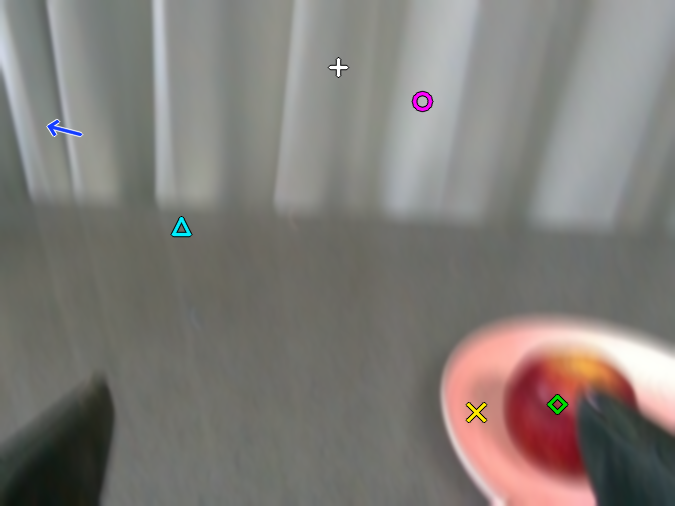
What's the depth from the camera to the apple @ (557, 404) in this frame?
36.1 cm
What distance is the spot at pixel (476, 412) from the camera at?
42.6 cm
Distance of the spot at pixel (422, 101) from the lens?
66.5 cm
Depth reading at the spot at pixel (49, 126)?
68.6 cm
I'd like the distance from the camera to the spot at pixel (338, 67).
64.6 cm
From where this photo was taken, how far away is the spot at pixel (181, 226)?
69.9 cm
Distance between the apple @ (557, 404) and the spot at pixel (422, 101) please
40.3 cm
